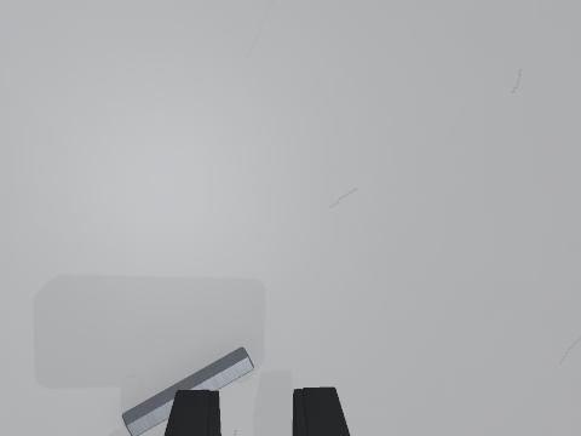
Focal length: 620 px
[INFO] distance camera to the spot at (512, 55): 219 mm
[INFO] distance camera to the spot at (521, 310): 237 mm
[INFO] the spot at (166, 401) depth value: 185 mm
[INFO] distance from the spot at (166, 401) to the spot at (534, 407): 147 mm
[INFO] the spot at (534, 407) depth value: 246 mm
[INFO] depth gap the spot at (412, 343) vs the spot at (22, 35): 58 mm
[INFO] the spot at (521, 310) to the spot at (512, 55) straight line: 94 mm
